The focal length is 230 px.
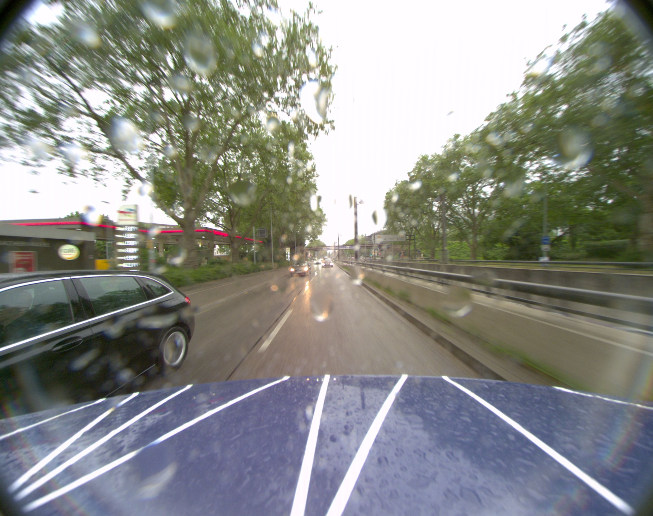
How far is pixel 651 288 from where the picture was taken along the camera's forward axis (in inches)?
282

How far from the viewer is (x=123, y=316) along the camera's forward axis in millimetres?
2786

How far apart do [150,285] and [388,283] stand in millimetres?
7423

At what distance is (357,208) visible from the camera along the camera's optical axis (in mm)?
20128

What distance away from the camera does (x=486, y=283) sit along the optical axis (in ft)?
48.4

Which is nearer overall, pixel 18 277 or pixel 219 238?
pixel 18 277

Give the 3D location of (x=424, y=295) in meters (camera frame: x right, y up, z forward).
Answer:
(2.33, -0.85, 5.52)

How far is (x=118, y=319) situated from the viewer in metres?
2.72

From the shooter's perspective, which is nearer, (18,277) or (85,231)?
(18,277)

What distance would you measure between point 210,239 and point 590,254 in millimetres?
61047

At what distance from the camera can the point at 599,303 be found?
859 centimetres

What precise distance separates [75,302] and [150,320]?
858mm

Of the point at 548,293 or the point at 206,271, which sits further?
the point at 206,271

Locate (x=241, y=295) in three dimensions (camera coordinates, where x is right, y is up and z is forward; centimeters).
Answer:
(-416, -167, 1103)

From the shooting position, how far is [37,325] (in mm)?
2071

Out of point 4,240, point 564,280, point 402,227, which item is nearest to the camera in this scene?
point 564,280

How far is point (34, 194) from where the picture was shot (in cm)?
1191

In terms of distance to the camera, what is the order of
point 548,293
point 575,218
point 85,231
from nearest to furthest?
1. point 548,293
2. point 85,231
3. point 575,218

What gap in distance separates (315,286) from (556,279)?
1145cm

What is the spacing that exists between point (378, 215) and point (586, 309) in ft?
163

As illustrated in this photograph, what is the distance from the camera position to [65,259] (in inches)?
749

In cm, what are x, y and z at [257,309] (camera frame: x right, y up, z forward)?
(-243, -170, 791)

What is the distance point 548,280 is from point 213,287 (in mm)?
17104
